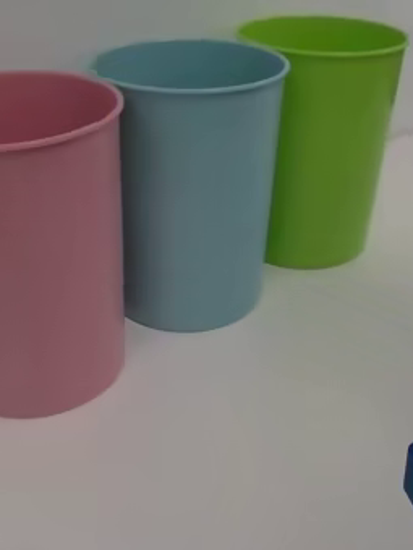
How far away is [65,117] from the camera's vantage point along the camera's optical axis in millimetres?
498

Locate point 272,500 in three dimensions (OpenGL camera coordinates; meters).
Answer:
(0.044, -0.151, -0.425)

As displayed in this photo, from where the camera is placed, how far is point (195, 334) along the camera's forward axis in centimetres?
58.0

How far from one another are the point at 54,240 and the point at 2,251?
0.111ft

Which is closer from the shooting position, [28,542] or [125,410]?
[28,542]

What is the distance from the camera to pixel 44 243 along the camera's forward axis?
1.341 ft

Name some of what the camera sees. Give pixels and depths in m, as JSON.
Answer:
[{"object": "pink bin", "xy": [12, 245], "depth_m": 0.402}]

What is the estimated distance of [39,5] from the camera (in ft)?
1.68

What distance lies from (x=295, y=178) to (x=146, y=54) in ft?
0.59

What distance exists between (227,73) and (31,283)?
28.9 cm

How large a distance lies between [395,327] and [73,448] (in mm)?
311

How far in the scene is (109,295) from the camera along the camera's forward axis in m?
0.48

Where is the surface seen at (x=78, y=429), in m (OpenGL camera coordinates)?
(-0.097, -0.118, -0.477)

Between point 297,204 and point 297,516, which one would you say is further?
point 297,204

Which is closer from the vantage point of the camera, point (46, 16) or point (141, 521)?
point (141, 521)

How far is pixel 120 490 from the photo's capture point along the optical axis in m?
0.43

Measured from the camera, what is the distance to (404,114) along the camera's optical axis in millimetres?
947

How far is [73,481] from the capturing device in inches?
17.14
